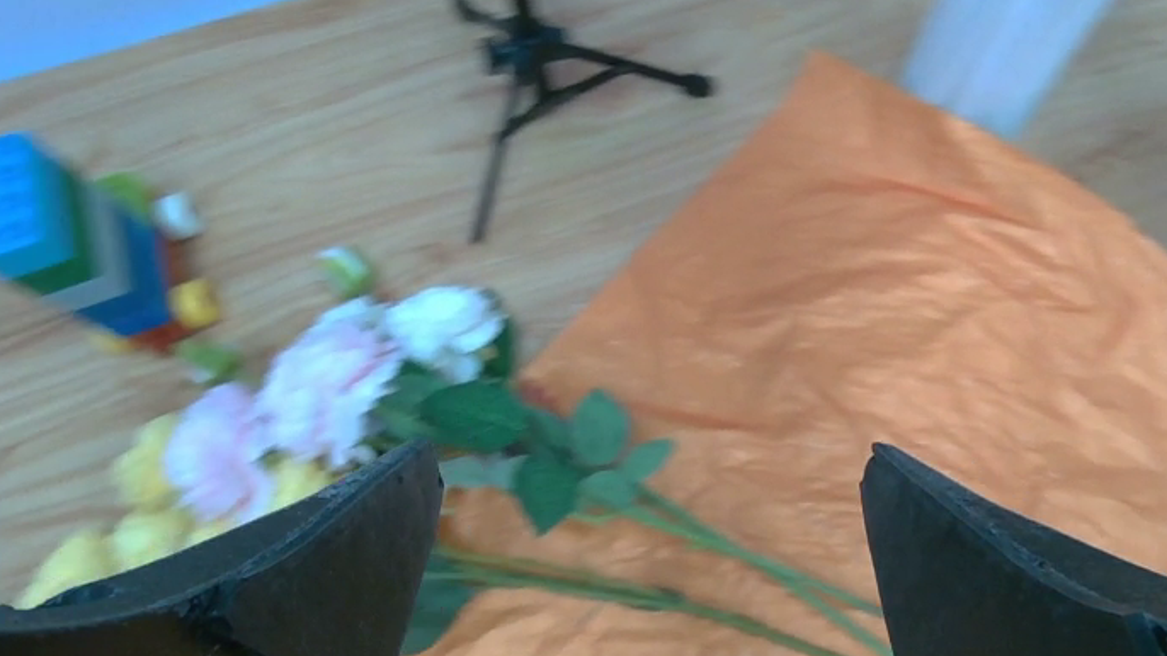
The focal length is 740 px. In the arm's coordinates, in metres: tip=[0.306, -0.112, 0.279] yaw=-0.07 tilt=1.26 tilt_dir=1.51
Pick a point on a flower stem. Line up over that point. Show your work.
Flower stem: at (507, 573)
Where the gripper would land: (664, 576)
Error right in the image: about -0.083 m
Error up in the image: about -0.001 m
Image right, in the arm's axes = (cos(yaw), sin(yaw)) = (cos(-0.07), sin(-0.07)) = (0.998, -0.070)
Image up, in the arm's axes = (-sin(yaw), cos(yaw)) = (0.070, 0.998)
Move = error right * image right + error up * image up = -0.083 * (0.998, -0.070) + (-0.001) * (0.070, 0.998) = (-0.083, 0.005) m
Goal = tip + move = (0.306, -0.112) + (-0.083, 0.005) = (0.223, -0.107) m
Distance to move = sqrt((-0.083)^2 + 0.005^2) = 0.083 m
Lined up before moving (within 0.02 m)? 0.083 >= 0.02, so no
